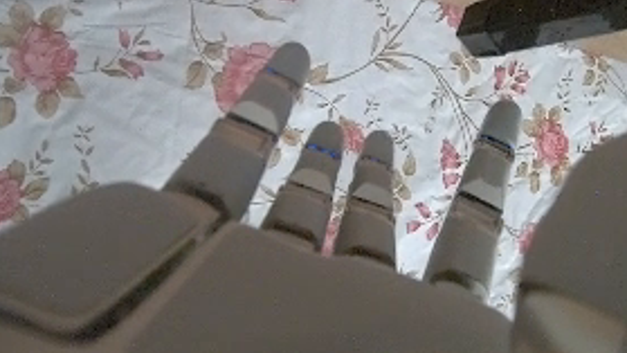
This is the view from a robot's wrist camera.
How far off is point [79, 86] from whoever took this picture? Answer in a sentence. Point [79, 86] sits 540 mm from the camera.
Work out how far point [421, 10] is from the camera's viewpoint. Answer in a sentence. From the lens, point [421, 10] is about 593 mm away.
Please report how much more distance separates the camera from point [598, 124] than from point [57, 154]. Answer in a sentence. Along the optical axis, point [598, 124] is offset behind point [57, 154] by 96 mm.
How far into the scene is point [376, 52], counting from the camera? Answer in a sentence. From the look of it, point [376, 52] is 585 mm from the camera.
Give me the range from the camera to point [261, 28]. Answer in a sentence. Point [261, 28] has a depth from the camera of 562 mm.
